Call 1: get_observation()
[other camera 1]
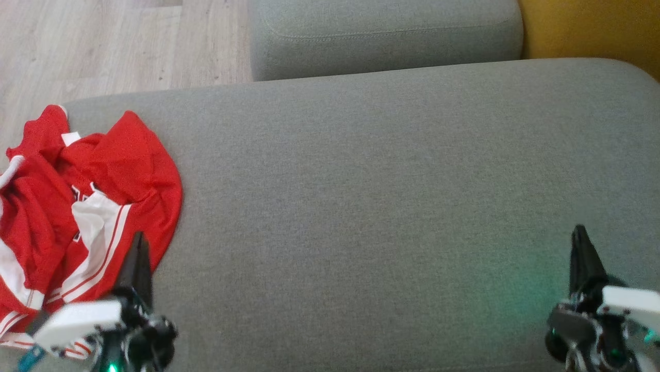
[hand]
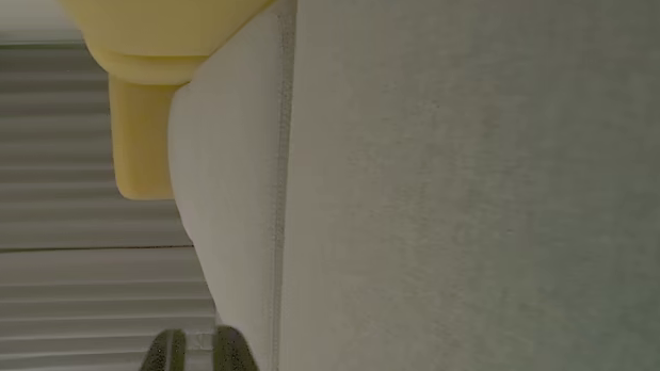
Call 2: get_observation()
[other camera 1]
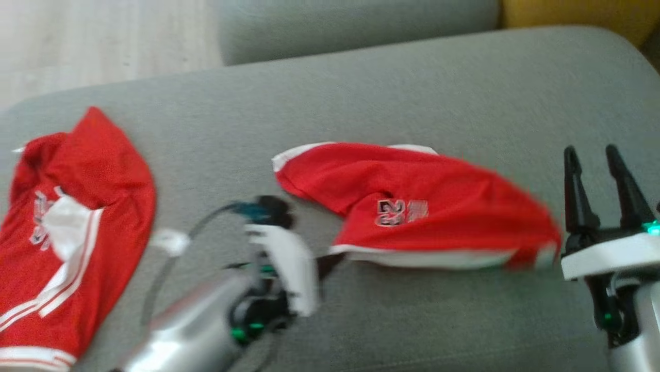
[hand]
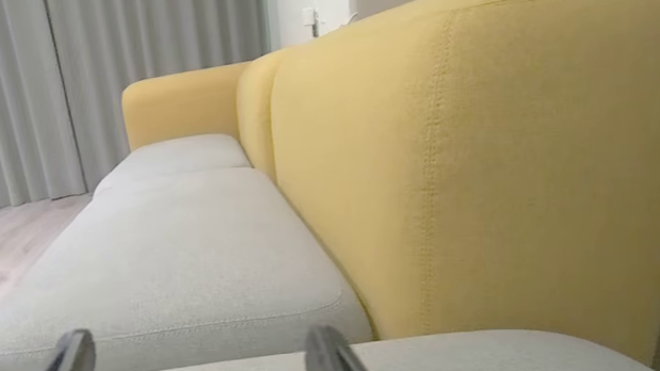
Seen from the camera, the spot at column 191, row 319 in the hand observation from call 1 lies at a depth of three hundred eighty-five centimetres.
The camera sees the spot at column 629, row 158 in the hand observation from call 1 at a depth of fourteen centimetres.
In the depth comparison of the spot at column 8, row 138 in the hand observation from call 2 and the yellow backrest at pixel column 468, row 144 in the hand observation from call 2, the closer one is the yellow backrest at pixel column 468, row 144 in the hand observation from call 2.
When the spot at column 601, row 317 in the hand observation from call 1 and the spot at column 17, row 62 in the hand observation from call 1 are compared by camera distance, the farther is the spot at column 17, row 62 in the hand observation from call 1.
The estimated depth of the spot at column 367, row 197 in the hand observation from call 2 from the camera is seventy-four centimetres.
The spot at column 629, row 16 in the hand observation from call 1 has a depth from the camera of fifteen centimetres.
